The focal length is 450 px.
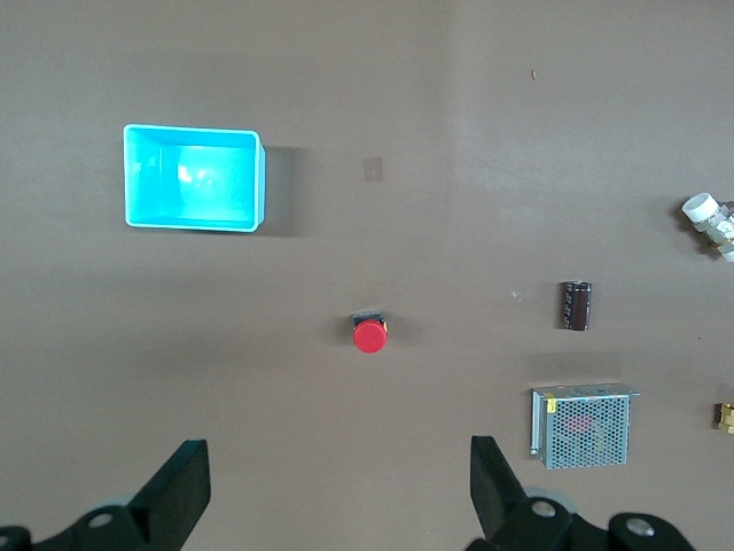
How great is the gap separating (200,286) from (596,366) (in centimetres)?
54.2

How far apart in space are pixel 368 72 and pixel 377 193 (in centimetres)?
14.5

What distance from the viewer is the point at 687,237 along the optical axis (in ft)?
1.92

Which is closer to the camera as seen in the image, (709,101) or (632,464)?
(709,101)

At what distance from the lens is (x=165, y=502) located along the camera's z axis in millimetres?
117

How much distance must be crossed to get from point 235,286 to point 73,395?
262 millimetres

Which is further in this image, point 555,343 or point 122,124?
point 555,343

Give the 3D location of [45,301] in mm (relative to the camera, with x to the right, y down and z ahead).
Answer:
(-415, 27, 562)

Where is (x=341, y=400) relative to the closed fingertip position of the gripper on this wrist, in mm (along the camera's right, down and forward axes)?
(-29, 99, 434)

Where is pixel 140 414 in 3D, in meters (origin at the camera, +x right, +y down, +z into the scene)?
(-0.307, 0.179, 0.589)

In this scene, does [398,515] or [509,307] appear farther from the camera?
[398,515]

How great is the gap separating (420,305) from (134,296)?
36.8 cm

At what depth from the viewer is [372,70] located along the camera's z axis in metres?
0.54

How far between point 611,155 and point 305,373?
48.7cm

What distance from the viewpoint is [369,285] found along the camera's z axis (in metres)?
0.58

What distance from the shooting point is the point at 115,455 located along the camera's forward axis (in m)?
0.60

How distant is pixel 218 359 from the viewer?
0.58 meters

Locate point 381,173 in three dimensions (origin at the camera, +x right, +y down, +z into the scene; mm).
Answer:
(13, -133, 557)

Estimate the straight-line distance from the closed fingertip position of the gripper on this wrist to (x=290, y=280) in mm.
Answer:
423

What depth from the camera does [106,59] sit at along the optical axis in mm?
524

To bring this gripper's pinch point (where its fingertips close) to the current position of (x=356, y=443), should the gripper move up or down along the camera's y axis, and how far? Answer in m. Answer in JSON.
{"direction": "down", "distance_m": 0.161}

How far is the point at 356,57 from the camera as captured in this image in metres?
0.54

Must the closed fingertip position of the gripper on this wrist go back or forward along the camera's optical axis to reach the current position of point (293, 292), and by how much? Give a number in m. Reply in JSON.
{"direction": "forward", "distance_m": 0.410}

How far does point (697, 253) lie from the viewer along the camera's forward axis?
0.59 metres

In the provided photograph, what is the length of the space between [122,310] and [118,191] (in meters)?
0.15
